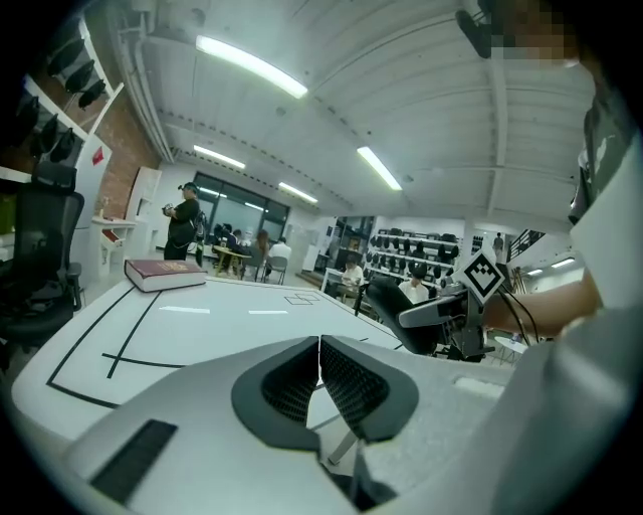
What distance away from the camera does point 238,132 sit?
2.263m

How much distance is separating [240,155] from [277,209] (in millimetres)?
2290

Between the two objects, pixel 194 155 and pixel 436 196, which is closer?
pixel 436 196

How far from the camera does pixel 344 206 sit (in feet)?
15.440

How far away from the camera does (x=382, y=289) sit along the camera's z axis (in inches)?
9.40

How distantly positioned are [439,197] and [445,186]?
1.566 ft

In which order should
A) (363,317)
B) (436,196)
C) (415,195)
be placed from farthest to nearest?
1. (415,195)
2. (436,196)
3. (363,317)

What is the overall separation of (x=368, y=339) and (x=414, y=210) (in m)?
4.151

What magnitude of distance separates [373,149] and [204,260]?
5081 mm

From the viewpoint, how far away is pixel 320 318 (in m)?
0.483

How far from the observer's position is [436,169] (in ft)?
6.449

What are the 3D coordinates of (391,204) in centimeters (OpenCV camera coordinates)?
(195.1, -148.0, 386.3)

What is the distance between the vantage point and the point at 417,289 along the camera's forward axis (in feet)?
6.453

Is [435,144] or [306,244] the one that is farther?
[306,244]

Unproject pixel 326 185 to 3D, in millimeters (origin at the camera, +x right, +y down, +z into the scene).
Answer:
(143, -2029, 4007)

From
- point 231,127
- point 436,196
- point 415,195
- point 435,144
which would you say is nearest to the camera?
point 435,144

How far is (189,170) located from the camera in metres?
3.362

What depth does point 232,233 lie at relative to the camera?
139.63 inches

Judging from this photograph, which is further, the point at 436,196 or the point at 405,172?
the point at 436,196

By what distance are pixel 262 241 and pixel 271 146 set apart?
2038 mm

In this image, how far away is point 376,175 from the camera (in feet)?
9.238

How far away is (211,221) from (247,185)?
1678 millimetres

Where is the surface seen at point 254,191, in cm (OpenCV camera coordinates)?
(-223.7, -224.6, 465.8)
